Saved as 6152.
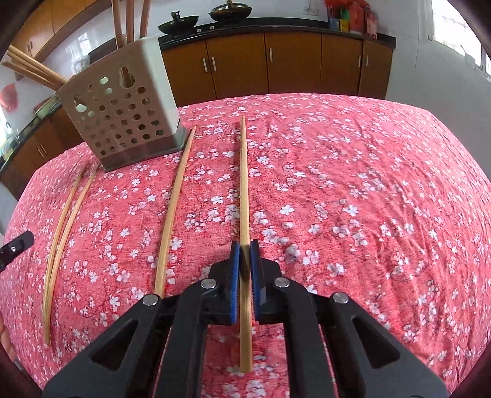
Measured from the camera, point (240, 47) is 35.9 inches away.
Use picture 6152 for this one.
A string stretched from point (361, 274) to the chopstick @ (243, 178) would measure 4.9 inches.
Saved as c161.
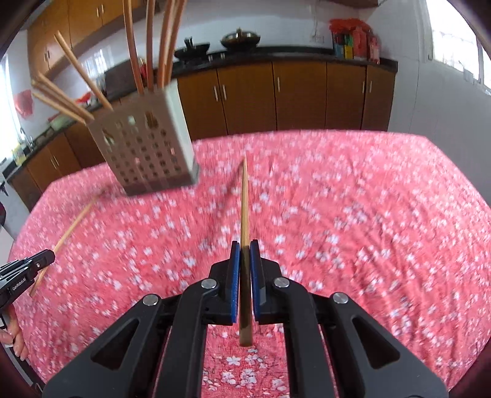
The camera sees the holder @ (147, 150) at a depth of 8.5 inches.
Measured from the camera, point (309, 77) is 42.7 inches away.
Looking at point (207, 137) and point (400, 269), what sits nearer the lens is point (400, 269).
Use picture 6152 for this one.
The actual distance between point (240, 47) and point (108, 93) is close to 45.7 inches.
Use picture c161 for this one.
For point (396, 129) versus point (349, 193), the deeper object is point (396, 129).
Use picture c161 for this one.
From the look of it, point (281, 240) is 7.1 inches from the camera.
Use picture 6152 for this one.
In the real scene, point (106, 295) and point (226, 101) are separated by 12.4 inches, point to point.
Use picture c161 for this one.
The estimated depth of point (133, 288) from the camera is 6.0 inches.
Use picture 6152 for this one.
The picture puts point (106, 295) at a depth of 4.3 inches.
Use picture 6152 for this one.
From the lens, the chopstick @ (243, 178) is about 6.6 inches away.
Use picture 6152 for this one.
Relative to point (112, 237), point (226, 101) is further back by 5.7 inches.
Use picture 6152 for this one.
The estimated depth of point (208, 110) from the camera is 10.8 inches.
